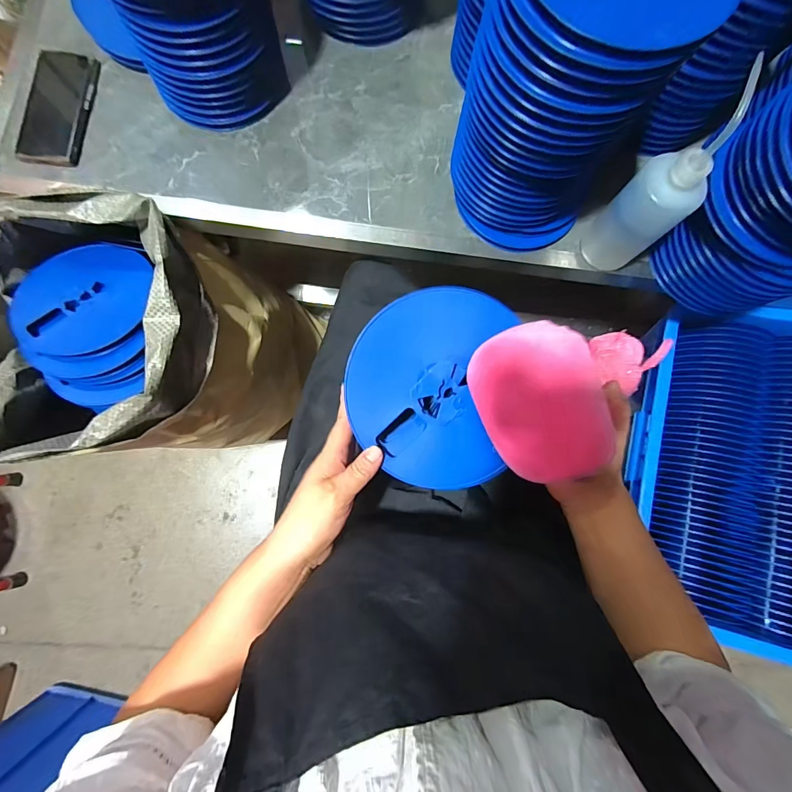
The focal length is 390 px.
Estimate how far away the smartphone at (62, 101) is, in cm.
52.5
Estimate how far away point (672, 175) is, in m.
0.402
